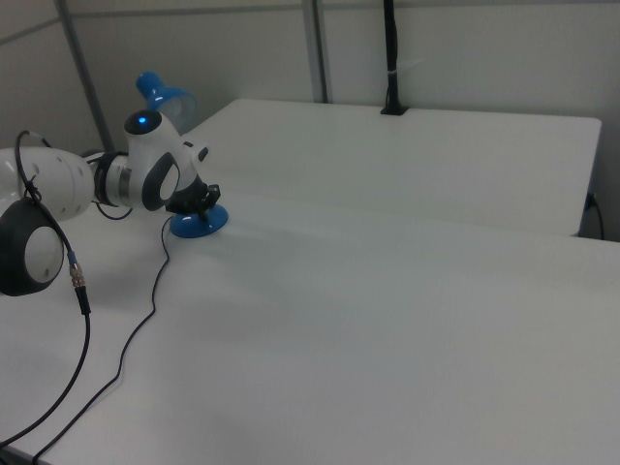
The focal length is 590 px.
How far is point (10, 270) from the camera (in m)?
0.679
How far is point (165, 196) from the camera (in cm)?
109.3
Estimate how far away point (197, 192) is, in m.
1.253
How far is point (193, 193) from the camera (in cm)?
124.3
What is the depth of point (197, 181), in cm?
124.2
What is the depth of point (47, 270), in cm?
71.1
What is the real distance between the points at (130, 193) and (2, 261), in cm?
40.2
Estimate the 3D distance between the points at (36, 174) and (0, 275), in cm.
15.9
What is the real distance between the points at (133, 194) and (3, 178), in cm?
32.1
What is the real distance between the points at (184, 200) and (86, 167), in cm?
38.2
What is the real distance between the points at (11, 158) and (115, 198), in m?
0.320
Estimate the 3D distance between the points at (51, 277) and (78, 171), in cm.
19.1
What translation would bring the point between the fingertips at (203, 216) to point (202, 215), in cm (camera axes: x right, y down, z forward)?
0.2, -0.2, -2.1
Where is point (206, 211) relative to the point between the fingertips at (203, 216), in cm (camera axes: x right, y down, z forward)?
1.2, -1.0, -2.7
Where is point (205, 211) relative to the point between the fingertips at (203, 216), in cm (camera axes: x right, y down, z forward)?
1.0, -1.0, -2.8
